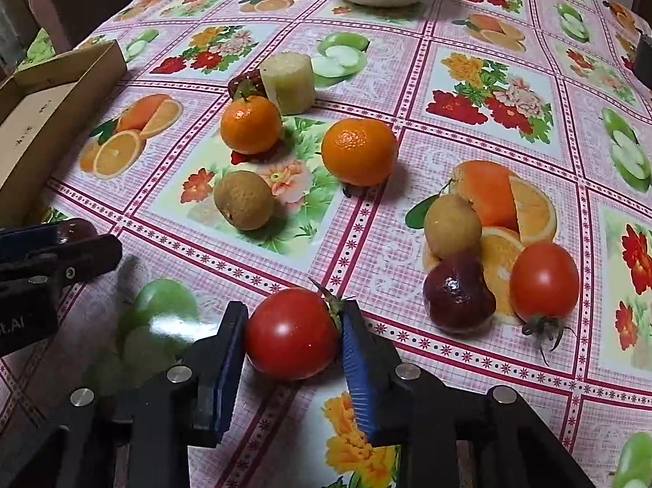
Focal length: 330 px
is the red tomato at 293,333 thinner than 1 centimetre across
Write 1 for yes and 0 for no. Answer: 0
From the camera's point of view, is the pale cut cylinder at 288,83 or the red tomato at 293,333 farther away? Answer: The pale cut cylinder, it's more distant.
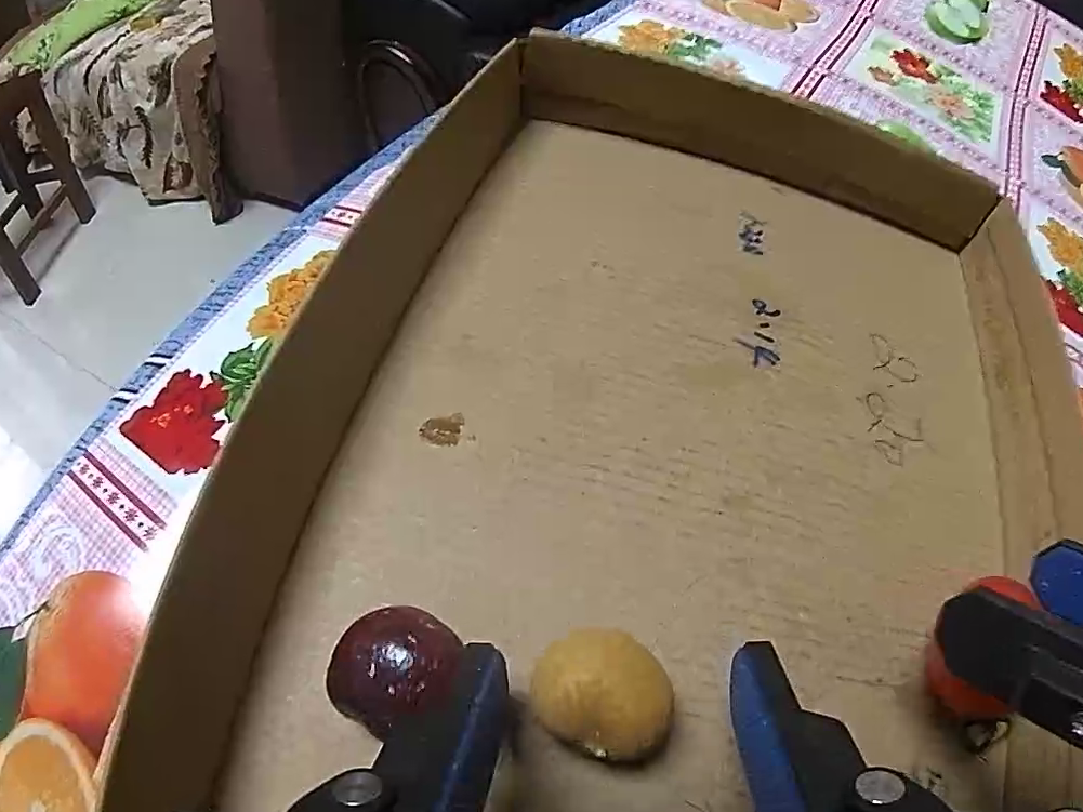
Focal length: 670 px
is the yellow fruit at 603,694 thinner than 7 centimetres across
Write 1 for yes and 0 for no. Answer: 1
From the camera's point of view, is the shallow cardboard box at 392,300 or the yellow fruit at 603,694 farther away? Answer: The shallow cardboard box, it's more distant.
